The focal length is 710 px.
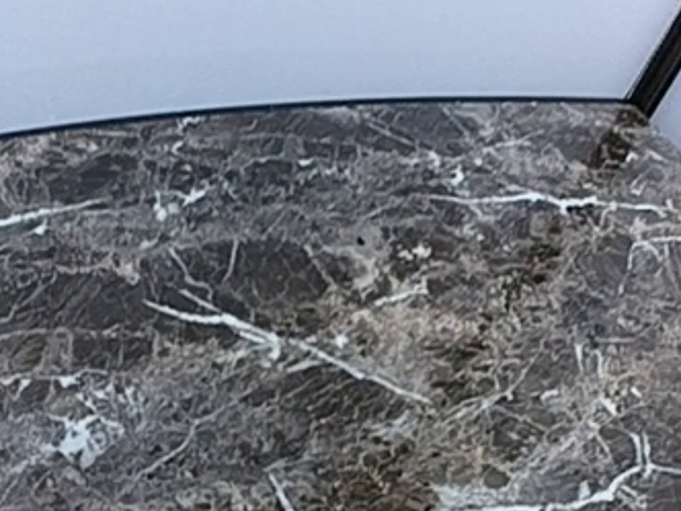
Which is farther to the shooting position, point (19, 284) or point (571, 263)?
point (571, 263)

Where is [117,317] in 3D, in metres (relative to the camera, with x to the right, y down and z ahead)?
(-0.122, 0.032, 0.373)

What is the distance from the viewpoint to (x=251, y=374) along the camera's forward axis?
0.372 metres

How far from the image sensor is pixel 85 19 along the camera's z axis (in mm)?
457

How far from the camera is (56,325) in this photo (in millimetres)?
357

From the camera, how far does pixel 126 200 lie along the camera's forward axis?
44.0 centimetres

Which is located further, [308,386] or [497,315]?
[497,315]

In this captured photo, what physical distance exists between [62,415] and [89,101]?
0.273m

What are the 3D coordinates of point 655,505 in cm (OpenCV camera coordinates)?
(19.4, 14.9, 38.1)

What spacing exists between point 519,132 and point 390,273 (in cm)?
27.3

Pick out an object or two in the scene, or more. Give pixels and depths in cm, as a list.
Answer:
- marble worktop (312, 409): 36.7 cm

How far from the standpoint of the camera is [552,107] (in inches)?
28.34

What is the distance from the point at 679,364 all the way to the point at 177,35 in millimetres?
449

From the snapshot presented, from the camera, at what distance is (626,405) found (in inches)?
17.15

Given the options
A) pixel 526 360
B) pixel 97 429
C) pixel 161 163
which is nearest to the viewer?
pixel 97 429

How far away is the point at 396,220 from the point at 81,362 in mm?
246

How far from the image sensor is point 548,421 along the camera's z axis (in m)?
0.406

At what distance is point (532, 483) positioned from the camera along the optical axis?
37.0cm
